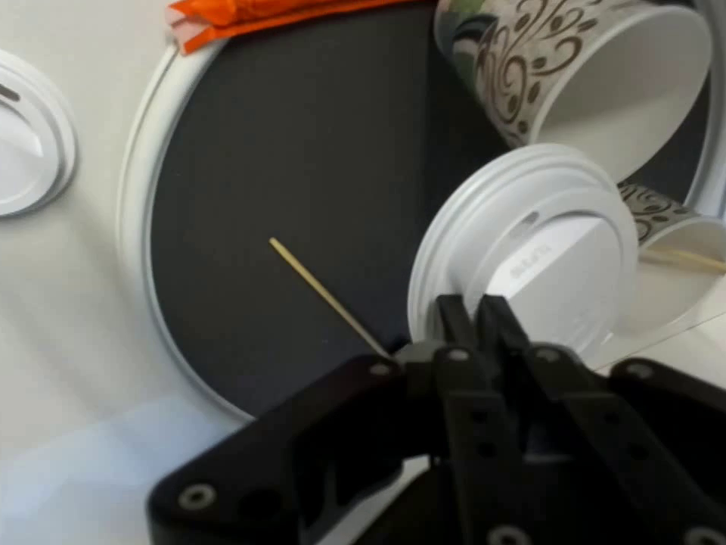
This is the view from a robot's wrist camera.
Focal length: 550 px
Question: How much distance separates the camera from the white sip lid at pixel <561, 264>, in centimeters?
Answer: 17.1

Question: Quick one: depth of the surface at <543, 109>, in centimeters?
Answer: 21.7

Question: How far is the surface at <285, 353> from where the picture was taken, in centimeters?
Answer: 41.7

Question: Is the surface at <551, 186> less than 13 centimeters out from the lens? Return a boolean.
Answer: false

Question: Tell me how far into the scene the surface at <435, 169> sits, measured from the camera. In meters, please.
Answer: 0.365

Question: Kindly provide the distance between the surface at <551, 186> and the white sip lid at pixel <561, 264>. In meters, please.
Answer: 0.024

